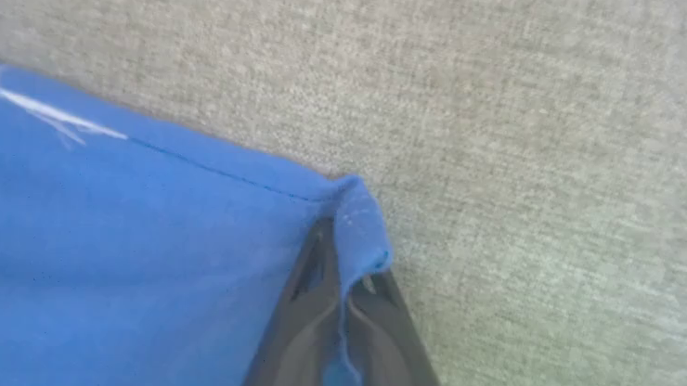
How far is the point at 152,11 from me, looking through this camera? about 11.7 centimetres
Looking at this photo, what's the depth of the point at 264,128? about 11.5 centimetres
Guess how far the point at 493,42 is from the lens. about 10.8 centimetres
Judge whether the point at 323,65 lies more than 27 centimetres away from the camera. no
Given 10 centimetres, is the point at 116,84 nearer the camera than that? no
